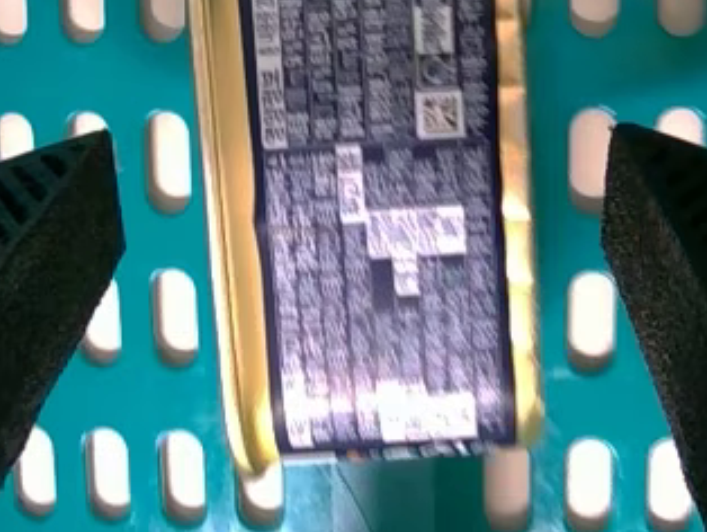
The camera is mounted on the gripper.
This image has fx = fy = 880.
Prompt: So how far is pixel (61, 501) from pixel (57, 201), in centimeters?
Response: approximately 12.1 centimeters

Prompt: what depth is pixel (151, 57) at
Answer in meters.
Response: approximately 0.187 meters

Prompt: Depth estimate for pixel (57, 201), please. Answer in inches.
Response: approximately 4.6 inches

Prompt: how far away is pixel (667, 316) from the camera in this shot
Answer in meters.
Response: approximately 0.108 meters

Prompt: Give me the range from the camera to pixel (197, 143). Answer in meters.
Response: approximately 0.191 meters

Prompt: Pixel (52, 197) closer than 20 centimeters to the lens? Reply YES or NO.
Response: YES

